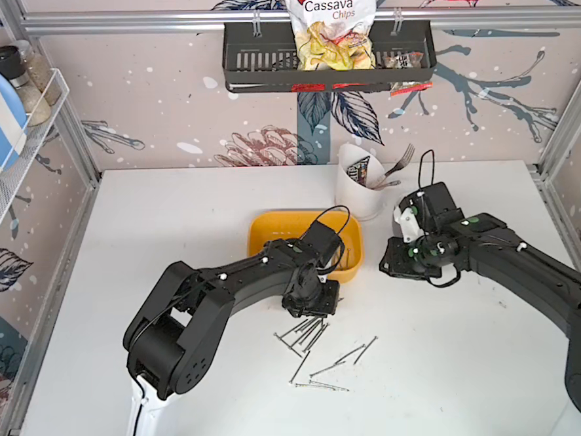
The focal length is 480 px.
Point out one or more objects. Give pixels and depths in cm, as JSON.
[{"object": "steel nail bottom", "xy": [297, 384], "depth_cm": 88.5}, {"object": "metal fork in cup", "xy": [407, 158], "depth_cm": 106.3}, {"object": "dark lid spice jar", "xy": [16, 61], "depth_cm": 80.6}]
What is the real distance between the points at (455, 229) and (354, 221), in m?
0.392
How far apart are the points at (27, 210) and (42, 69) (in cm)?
30.4
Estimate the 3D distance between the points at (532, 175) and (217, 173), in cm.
82.4
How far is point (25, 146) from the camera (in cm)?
81.9
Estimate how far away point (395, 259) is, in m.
0.825
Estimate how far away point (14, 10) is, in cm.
91.2
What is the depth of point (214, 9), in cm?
96.9
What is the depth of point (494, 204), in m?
1.199
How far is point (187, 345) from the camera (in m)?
0.533
